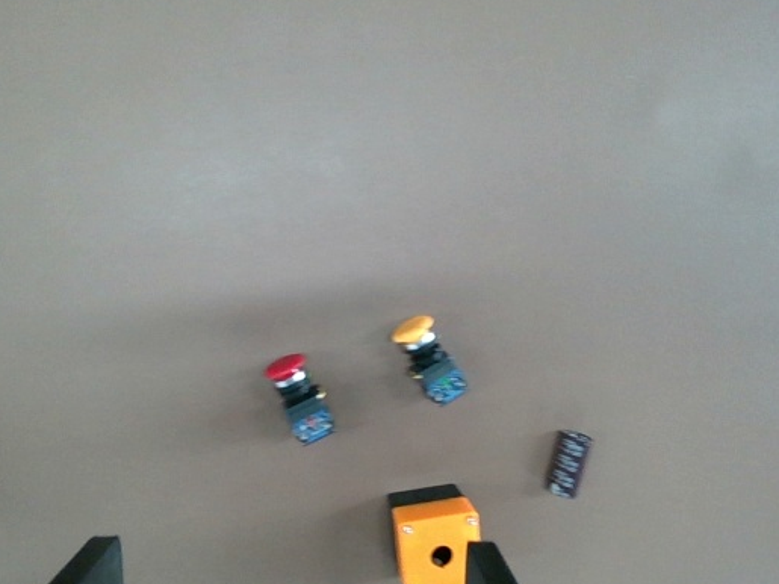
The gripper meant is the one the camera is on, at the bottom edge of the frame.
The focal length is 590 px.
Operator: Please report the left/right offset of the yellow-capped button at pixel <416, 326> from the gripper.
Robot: 3.4 inches to the right
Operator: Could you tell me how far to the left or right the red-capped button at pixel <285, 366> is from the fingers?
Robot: 1.3 inches to the left
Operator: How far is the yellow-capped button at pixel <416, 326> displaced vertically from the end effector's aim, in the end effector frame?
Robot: 1.3 inches up
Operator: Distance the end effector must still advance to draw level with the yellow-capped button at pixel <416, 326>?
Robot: 14.6 inches
